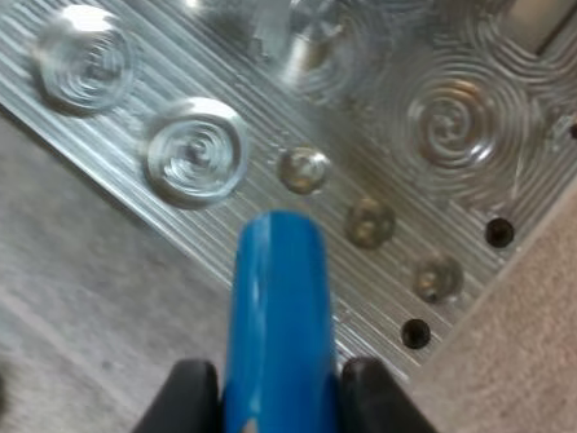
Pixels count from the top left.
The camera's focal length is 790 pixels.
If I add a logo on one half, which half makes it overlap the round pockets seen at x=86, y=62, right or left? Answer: left
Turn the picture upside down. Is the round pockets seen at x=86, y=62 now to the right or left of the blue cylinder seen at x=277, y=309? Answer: right
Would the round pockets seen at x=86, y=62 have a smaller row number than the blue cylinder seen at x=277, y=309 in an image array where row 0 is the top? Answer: yes
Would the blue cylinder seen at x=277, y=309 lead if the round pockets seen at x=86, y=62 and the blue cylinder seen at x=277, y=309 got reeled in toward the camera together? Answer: yes
